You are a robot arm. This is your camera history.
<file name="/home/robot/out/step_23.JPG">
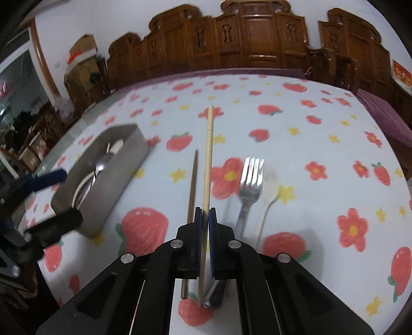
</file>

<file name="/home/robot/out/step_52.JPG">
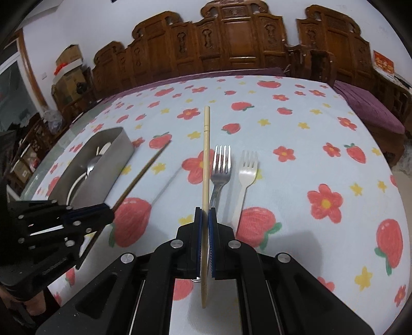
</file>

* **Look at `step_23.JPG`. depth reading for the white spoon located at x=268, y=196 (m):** 0.177
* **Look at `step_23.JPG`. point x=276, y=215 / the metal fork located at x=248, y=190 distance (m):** 0.046
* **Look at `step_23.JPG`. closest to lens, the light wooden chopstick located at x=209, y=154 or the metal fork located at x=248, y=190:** light wooden chopstick
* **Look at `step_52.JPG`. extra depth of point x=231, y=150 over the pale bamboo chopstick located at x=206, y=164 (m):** 0.113
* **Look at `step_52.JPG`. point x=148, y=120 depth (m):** 0.389
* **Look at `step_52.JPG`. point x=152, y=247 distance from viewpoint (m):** 0.167
